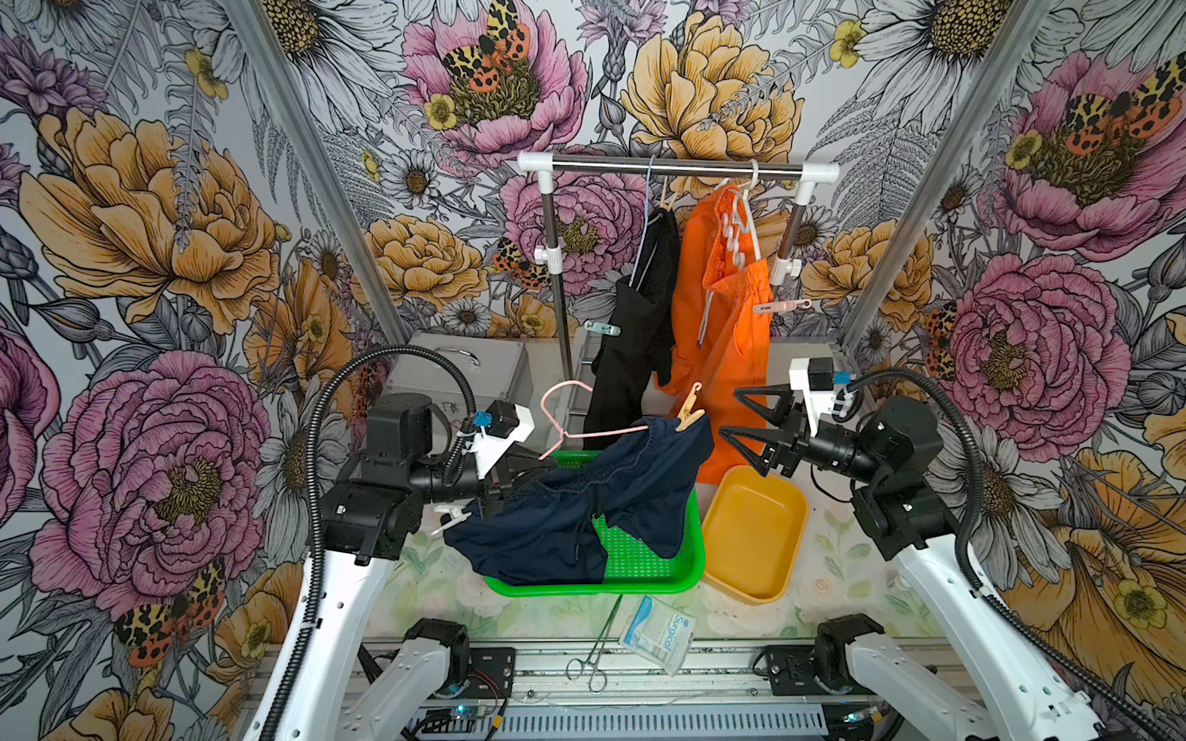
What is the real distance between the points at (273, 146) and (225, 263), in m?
0.247
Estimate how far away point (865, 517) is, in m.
0.534
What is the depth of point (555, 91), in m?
0.832
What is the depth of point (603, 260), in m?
1.088
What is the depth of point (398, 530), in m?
0.453
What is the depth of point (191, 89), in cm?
64.1
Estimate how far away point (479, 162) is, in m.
0.918
